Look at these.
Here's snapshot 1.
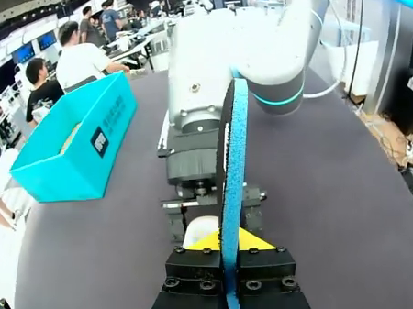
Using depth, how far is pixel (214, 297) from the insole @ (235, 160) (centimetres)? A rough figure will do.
around 6 centimetres

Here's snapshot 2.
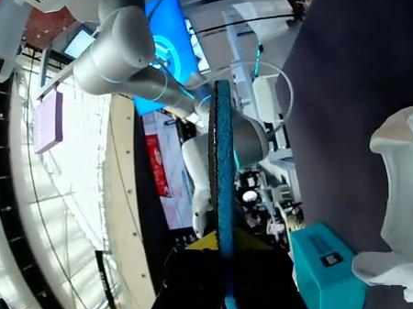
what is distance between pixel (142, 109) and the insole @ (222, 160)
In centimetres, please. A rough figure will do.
around 175 centimetres

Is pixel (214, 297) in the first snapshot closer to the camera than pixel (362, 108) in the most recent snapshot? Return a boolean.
true

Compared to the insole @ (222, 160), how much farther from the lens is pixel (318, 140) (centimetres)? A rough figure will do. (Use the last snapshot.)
around 46 centimetres

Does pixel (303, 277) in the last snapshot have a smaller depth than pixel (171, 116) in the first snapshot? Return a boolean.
false

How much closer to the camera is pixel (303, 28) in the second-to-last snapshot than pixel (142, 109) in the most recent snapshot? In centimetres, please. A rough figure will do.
140 centimetres

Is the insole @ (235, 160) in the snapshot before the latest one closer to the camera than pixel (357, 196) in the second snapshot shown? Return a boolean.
true

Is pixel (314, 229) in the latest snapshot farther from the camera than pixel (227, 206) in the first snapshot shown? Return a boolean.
true

